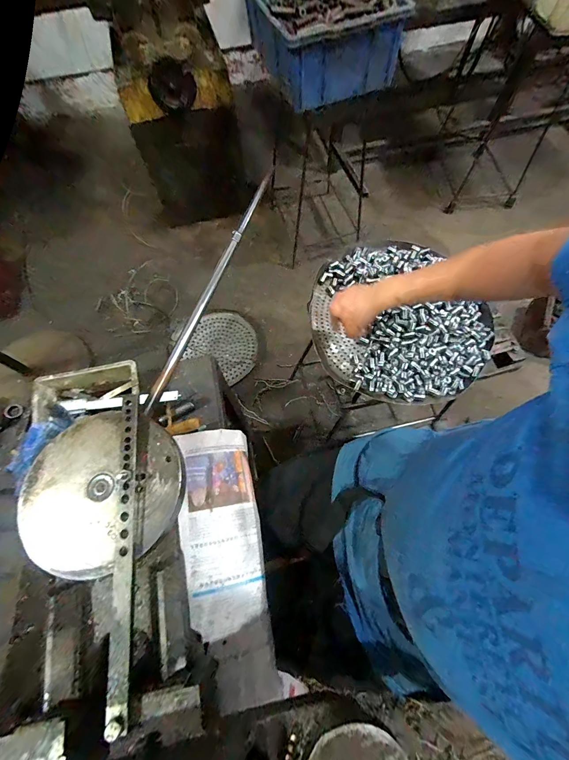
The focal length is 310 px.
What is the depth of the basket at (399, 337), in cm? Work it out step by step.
Edge pixels: (310, 322), (493, 322)
Actual size ≈ 38.9 cm
Apparent size = 493 − 310 = 183 px
Distance = focal length × actual size / apparent size = 310 × 38.9 / 183 = 65.9 cm
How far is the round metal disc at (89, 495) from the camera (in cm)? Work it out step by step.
Edge pixels: (99, 412), (99, 578)
Actual size ≈ 20.2 cm
Apparent size = 578 − 412 = 166 px
Distance = focal length × actual size / apparent size = 310 × 20.2 / 166 = 37.7 cm
